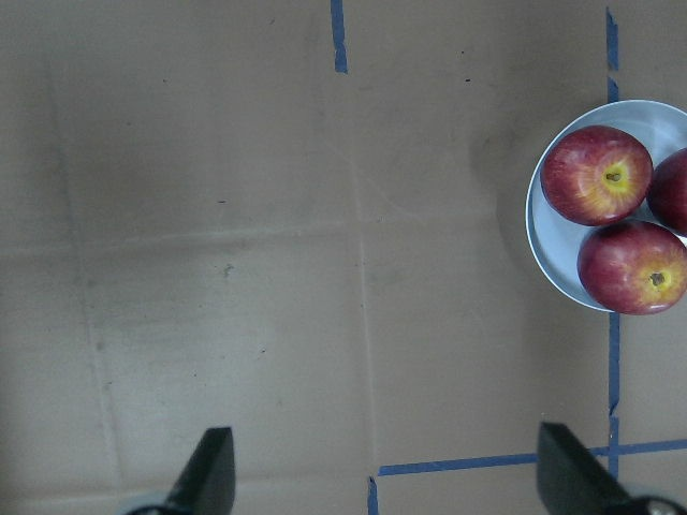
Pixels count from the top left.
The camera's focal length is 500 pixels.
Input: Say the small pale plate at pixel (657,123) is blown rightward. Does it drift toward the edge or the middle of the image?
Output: The edge
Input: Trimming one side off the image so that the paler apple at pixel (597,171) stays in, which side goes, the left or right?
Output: Left
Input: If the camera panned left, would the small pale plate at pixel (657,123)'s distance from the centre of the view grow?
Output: Yes
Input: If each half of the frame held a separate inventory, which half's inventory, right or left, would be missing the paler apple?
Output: Left
